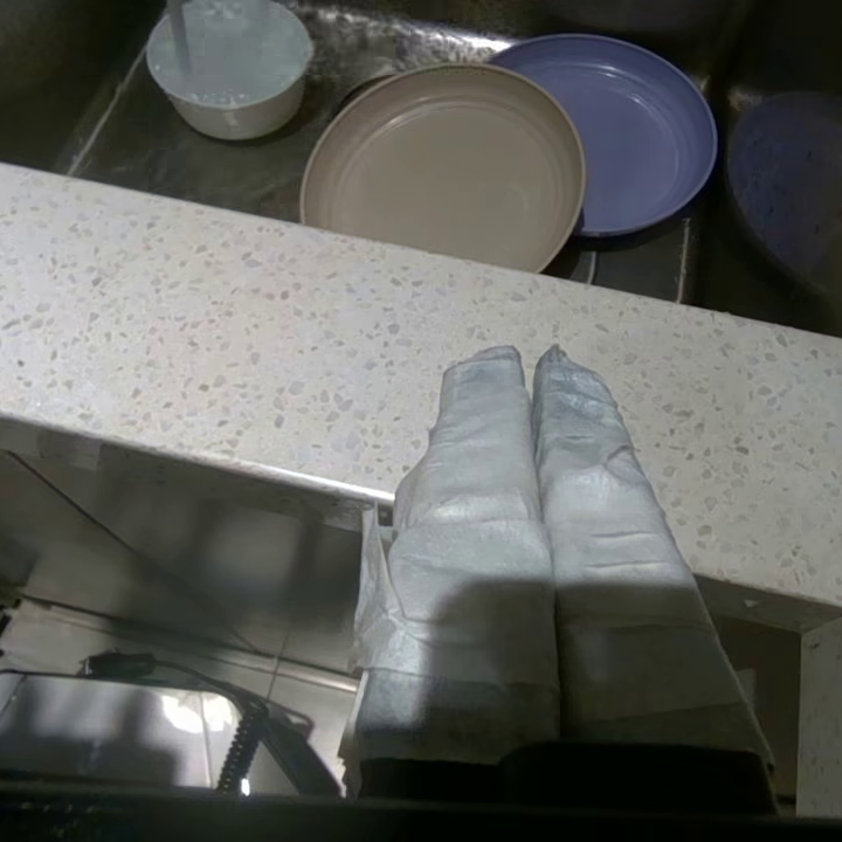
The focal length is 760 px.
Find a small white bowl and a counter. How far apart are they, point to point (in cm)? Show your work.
Small white bowl: pixel (232, 63), depth ≈ 54.9 cm
Counter: pixel (50, 303), depth ≈ 25.7 cm
Gap across the image ≈ 22.6 cm
Depth gap = 54.9 - 25.7 = 29.2 cm
Straight-line distance = √(gap across the image² + depth gap²) = √(22.6² + 29.2²) = 36.9 cm
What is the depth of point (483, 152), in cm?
51.3
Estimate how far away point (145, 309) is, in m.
0.256
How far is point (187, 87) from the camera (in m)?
0.538
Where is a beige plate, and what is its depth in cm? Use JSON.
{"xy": [443, 165], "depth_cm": 51.5}
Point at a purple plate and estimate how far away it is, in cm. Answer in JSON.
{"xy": [635, 130], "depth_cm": 55.6}
